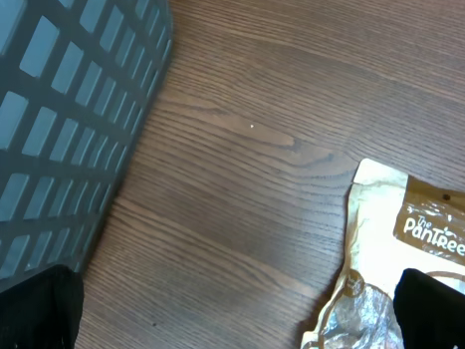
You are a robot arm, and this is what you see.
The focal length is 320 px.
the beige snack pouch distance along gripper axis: 6.1 inches.
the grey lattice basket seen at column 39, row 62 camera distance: 5.9 inches.
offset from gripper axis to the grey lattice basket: Left by 3.5 inches, up by 2.0 inches.
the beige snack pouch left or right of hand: Right.
